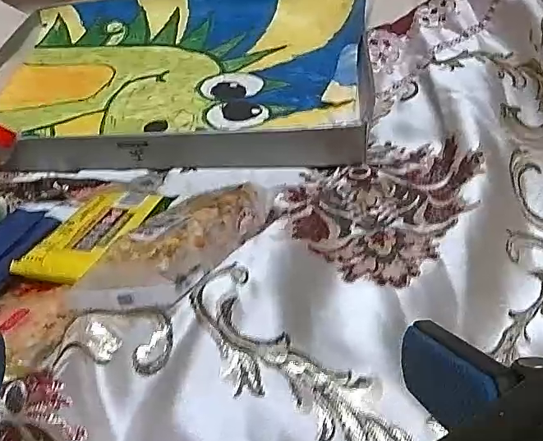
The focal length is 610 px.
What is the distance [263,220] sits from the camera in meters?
0.370

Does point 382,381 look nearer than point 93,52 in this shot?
Yes

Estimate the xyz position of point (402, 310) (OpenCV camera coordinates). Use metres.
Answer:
(0.064, 0.043, 0.290)

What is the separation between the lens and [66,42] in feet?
2.003

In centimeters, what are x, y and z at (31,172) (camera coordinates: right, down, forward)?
(-18.8, -3.6, 45.8)

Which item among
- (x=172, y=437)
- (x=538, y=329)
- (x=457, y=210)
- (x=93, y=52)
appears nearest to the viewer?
(x=172, y=437)

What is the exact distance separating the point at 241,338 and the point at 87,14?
0.486 metres

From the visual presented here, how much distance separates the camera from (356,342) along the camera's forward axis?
27.2cm

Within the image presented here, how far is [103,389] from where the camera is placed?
0.843 ft

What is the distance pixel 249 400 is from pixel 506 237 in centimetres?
17.9

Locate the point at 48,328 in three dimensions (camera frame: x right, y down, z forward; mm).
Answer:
(-104, 53, 275)

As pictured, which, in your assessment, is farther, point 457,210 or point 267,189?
point 267,189

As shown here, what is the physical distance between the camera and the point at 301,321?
0.278 m

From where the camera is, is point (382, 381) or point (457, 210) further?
point (457, 210)

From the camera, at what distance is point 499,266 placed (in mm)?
323

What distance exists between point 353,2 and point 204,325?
1.295 ft

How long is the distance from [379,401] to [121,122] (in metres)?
0.335

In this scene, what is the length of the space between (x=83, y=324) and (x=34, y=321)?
1.12 inches

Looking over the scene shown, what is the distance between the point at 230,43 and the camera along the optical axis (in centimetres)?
57.9

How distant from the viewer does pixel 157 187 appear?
0.425 m

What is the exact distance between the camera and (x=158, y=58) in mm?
570

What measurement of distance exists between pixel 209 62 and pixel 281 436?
0.394 metres

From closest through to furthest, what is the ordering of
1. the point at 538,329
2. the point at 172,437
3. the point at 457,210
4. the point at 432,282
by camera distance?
1. the point at 172,437
2. the point at 538,329
3. the point at 432,282
4. the point at 457,210
